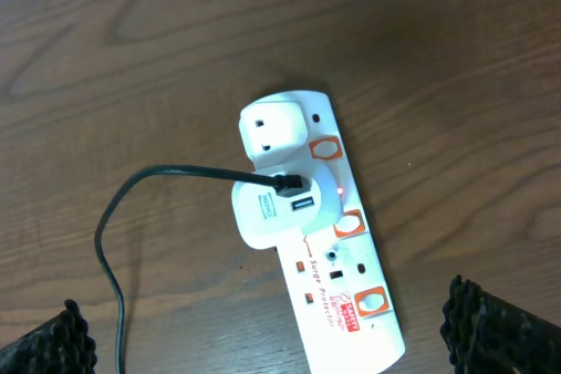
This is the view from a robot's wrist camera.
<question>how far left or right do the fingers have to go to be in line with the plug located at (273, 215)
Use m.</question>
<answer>right 0.012</answer>
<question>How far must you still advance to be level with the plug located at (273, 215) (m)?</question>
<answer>0.133</answer>
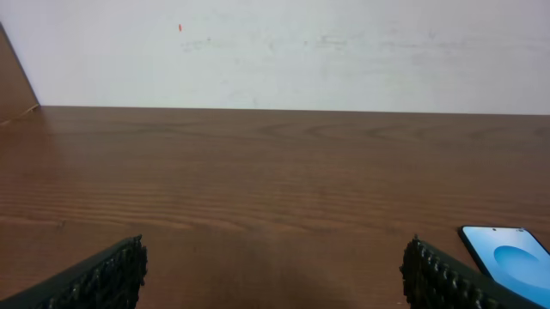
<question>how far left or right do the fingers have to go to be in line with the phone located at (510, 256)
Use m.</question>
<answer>right 0.241</answer>
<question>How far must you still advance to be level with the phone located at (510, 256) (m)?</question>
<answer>0.139</answer>
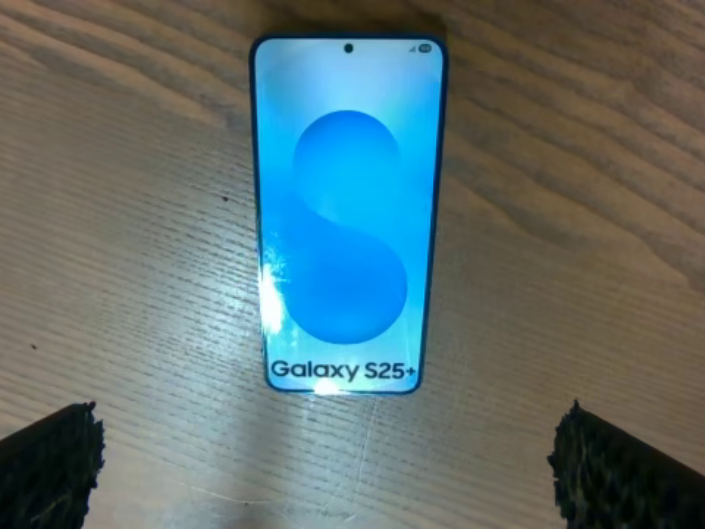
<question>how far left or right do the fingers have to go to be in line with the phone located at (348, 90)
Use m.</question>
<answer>right 0.007</answer>
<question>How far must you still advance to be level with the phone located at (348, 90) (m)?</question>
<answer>0.124</answer>
